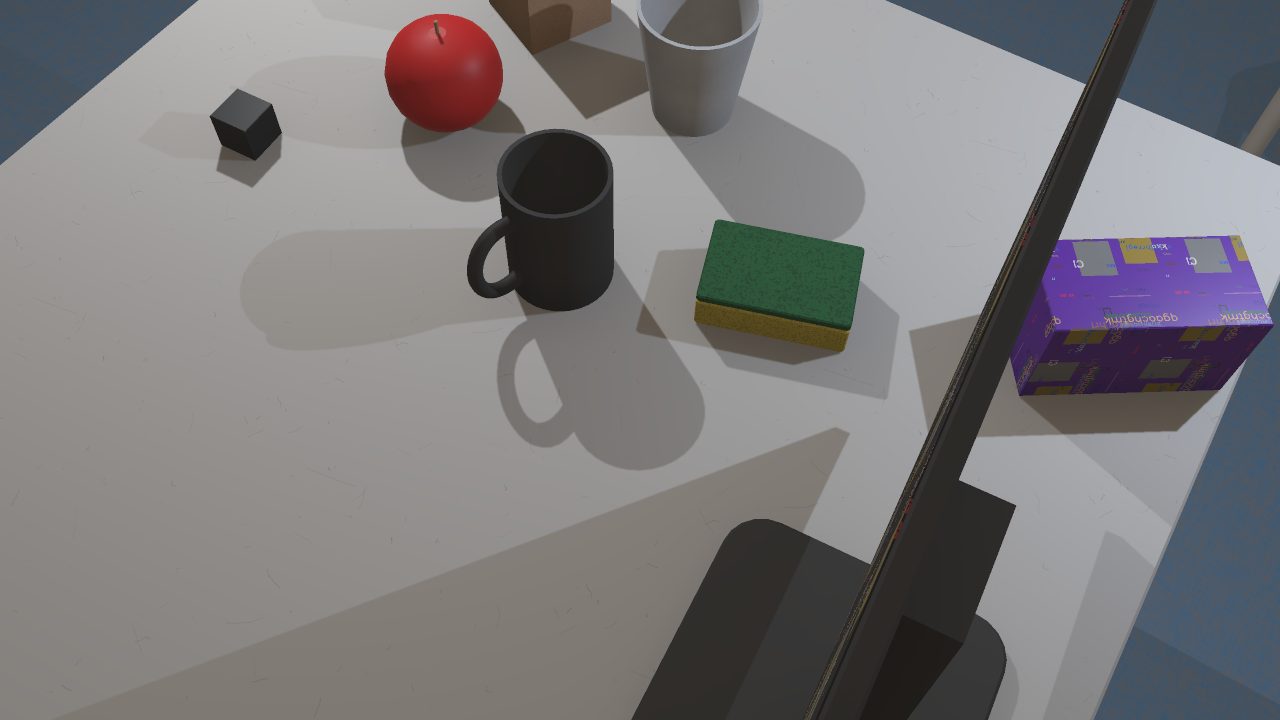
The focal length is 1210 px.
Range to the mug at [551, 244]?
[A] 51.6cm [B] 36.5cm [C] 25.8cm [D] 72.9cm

D

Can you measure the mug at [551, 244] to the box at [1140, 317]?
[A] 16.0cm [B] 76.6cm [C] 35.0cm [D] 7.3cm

C

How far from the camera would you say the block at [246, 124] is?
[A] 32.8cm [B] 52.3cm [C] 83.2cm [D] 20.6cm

C

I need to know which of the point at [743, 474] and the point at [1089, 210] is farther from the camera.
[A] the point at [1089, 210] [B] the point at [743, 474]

A

